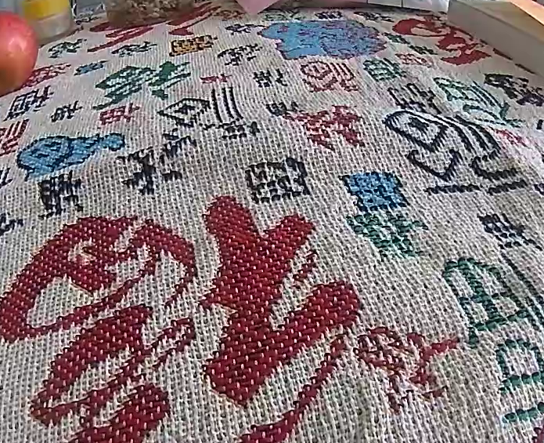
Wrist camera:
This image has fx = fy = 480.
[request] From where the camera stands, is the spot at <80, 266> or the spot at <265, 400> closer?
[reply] spot at <265, 400>
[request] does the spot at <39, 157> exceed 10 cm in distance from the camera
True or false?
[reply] True
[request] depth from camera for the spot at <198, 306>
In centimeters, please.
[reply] 14.6
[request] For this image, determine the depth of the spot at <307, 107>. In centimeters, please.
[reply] 24.7
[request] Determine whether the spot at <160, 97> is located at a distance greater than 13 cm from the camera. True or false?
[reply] True
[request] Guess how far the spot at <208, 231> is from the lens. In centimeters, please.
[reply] 17.5
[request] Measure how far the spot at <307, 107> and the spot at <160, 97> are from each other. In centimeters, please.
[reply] 8.5
